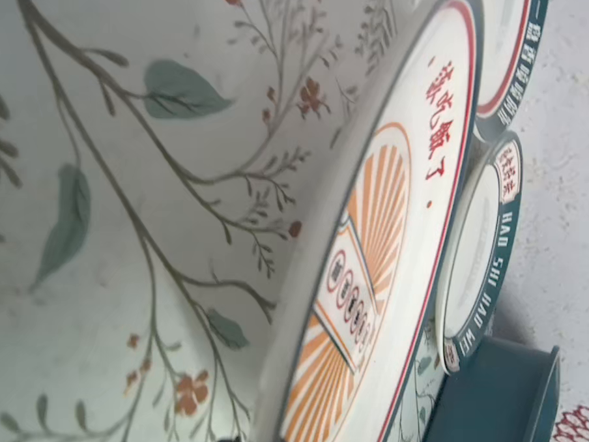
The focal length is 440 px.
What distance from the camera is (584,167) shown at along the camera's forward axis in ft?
1.506

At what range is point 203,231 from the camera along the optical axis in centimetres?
13.2

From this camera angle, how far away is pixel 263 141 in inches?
5.69

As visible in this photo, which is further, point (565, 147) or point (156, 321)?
point (565, 147)

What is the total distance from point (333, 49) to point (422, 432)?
332 millimetres

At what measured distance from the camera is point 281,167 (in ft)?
0.508

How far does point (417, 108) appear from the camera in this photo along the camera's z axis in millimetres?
151

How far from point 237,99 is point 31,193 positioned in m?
0.064

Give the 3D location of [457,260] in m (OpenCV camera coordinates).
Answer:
(0.124, 0.029, 0.356)

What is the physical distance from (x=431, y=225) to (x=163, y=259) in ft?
0.431

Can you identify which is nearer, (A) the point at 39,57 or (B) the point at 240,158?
(A) the point at 39,57

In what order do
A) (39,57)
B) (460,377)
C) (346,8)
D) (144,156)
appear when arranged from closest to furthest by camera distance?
(39,57) < (144,156) < (346,8) < (460,377)

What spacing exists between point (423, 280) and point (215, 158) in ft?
0.431

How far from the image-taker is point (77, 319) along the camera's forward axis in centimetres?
10.4

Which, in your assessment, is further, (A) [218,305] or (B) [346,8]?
(B) [346,8]

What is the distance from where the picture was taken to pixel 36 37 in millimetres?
83

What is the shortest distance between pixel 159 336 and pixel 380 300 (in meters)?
0.087

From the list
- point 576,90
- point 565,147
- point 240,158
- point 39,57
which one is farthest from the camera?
point 565,147

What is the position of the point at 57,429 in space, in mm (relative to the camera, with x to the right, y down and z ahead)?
(-61, 50, 107)

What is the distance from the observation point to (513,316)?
59.3 cm

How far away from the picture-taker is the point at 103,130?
9.9 centimetres

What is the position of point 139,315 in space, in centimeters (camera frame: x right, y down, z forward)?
(-4.4, 2.5, 11.9)

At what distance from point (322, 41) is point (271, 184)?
53 millimetres
